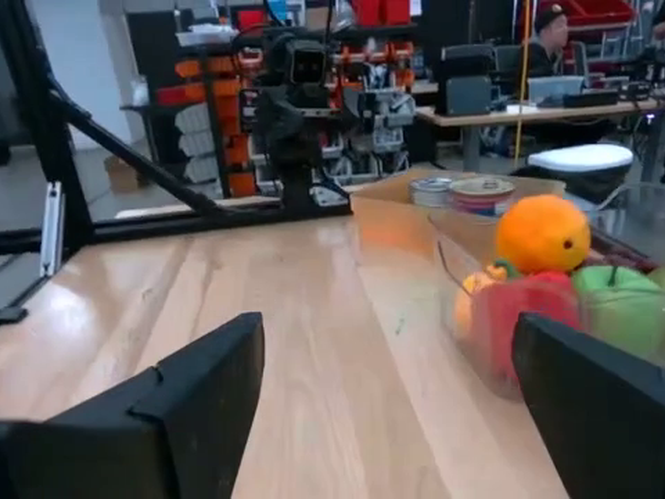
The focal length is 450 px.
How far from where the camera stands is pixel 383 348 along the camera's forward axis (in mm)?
413

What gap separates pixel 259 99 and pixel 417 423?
1.350 ft

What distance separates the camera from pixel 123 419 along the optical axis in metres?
0.058

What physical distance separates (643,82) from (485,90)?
0.996m

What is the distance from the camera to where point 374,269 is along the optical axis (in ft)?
1.866

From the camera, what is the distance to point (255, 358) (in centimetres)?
9.7

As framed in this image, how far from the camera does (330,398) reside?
35.7 centimetres

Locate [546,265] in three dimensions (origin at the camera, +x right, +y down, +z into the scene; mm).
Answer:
(178, 13, 366)

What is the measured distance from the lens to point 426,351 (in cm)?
40.3

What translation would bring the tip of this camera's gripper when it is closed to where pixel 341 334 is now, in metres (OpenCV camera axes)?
(-0.004, 0.064, 0.330)

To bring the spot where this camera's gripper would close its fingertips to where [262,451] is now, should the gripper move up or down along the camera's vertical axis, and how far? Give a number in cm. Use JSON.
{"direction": "down", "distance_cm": 12.2}

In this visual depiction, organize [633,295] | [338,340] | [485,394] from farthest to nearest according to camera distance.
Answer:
[338,340], [485,394], [633,295]

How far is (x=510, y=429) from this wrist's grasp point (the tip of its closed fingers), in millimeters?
257

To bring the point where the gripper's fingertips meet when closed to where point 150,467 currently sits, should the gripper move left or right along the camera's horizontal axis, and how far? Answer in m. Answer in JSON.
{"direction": "left", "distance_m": 0.036}

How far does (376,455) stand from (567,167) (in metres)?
1.930

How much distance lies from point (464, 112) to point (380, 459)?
7.201ft

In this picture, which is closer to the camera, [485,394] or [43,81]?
[485,394]

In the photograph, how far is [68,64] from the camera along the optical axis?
4096mm

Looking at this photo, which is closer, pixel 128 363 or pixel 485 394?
pixel 485 394

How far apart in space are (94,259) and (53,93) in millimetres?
242

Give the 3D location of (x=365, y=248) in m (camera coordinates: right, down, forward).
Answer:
(0.047, -0.001, 0.634)

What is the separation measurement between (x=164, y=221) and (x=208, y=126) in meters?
2.112

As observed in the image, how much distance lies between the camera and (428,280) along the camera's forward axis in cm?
52.9

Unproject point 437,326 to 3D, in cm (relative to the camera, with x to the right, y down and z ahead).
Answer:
(10.4, 7.6, 44.0)

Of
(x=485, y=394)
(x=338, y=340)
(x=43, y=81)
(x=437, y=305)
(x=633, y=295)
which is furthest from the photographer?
(x=43, y=81)

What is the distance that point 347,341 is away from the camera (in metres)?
0.428

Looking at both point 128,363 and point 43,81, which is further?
point 43,81
